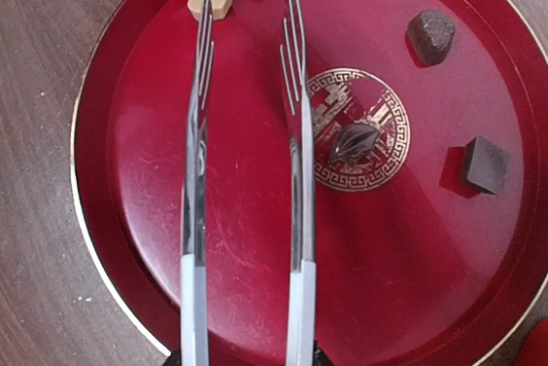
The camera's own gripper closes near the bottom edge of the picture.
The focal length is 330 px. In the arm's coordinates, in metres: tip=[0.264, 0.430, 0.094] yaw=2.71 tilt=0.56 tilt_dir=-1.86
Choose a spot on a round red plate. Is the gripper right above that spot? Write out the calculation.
Round red plate: pixel (432, 266)
Where the gripper would land: (260, 308)
Gap right in the image ≈ 0.099 m
Gap up in the image ≈ 0.017 m
Image right, in the arm's axes = (cos(yaw), sin(yaw)) = (cos(2.71), sin(2.71)) = (-0.908, 0.418)
Image up, in the arm's axes = (-sin(yaw), cos(yaw)) = (-0.418, -0.908)
Move = gap right × image right + gap up × image up = 0.099 × (-0.908, 0.418) + 0.017 × (-0.418, -0.908) = (-0.097, 0.026) m
New position = tip + move = (0.264, 0.430) + (-0.097, 0.026) = (0.167, 0.456) m
Length of the move = √((-0.097)² + 0.026²) = 0.100 m
Lined up (within 0.02 m)? 0.100 ≥ 0.02, so no
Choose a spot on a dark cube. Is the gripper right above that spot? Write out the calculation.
Dark cube: pixel (486, 160)
Where the gripper would land: (260, 308)
Gap right in the image ≈ 0.127 m
Gap up in the image ≈ 0.073 m
Image right, in the arm's axes = (cos(yaw), sin(yaw)) = (cos(2.71), sin(2.71)) = (-0.908, 0.418)
Image up, in the arm's axes = (-sin(yaw), cos(yaw)) = (-0.418, -0.908)
Move = gap right × image right + gap up × image up = 0.127 × (-0.908, 0.418) + 0.073 × (-0.418, -0.908) = (-0.146, -0.013) m
New position = tip + move = (0.264, 0.430) + (-0.146, -0.013) = (0.118, 0.417) m
Length of the move = √((-0.146)² + (-0.013)²) = 0.147 m
Lined up (within 0.02 m)? 0.147 ≥ 0.02, so no
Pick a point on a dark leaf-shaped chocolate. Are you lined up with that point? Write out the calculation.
Dark leaf-shaped chocolate: pixel (357, 139)
Where the gripper would land: (260, 308)
Gap right in the image ≈ 0.052 m
Gap up in the image ≈ 0.086 m
Image right, in the arm's axes = (cos(yaw), sin(yaw)) = (cos(2.71), sin(2.71)) = (-0.908, 0.418)
Image up, in the arm's axes = (-sin(yaw), cos(yaw)) = (-0.418, -0.908)
Move = gap right × image right + gap up × image up = 0.052 × (-0.908, 0.418) + 0.086 × (-0.418, -0.908) = (-0.083, -0.056) m
New position = tip + move = (0.264, 0.430) + (-0.083, -0.056) = (0.181, 0.374) m
Length of the move = √((-0.083)² + (-0.056)²) = 0.100 m
Lined up (within 0.02 m)? 0.100 ≥ 0.02, so no
